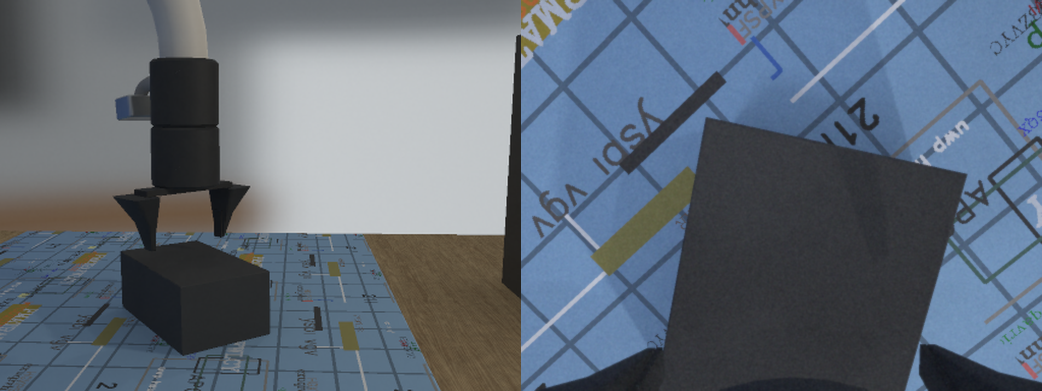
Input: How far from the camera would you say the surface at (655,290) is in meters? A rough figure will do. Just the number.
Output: 0.21
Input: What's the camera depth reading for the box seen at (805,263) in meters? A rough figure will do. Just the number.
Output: 0.14
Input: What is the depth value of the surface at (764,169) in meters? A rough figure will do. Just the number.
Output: 0.14
